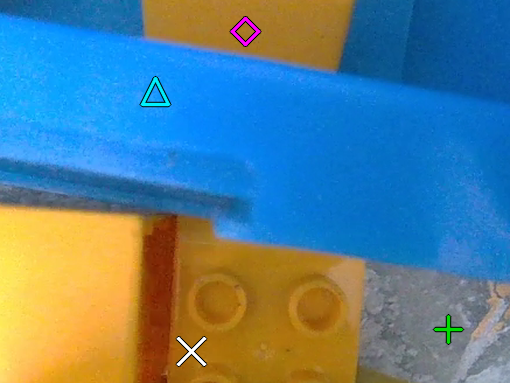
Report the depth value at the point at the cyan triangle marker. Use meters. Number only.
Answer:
0.039
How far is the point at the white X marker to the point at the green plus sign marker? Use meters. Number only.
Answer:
0.056
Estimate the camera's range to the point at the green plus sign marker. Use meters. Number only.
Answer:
0.094
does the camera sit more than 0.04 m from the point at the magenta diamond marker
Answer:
Yep.
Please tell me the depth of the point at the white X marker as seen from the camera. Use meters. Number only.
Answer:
0.073
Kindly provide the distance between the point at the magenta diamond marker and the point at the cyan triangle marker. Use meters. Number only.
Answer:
0.035
